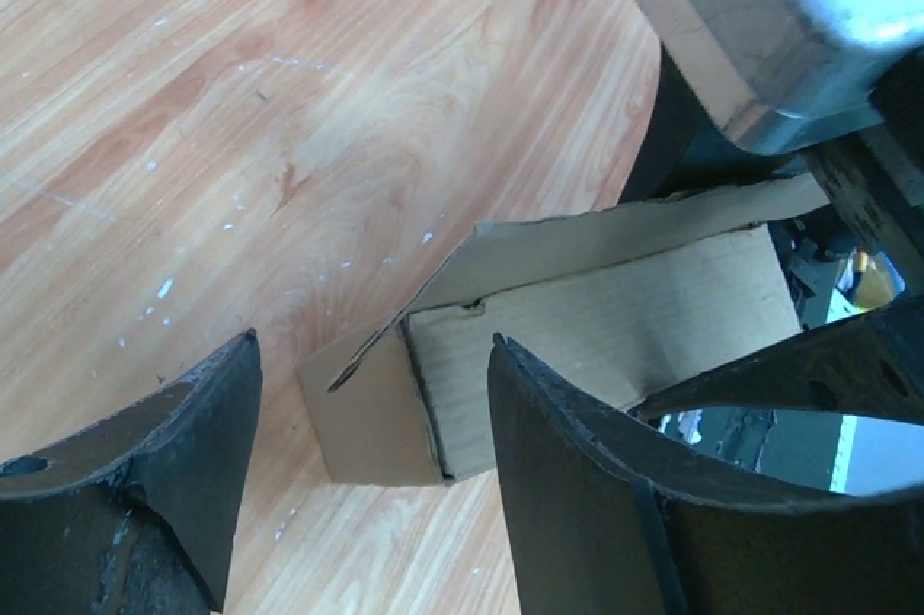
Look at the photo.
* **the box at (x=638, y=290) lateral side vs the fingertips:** Right
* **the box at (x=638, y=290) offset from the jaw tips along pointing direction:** 5.1 centimetres
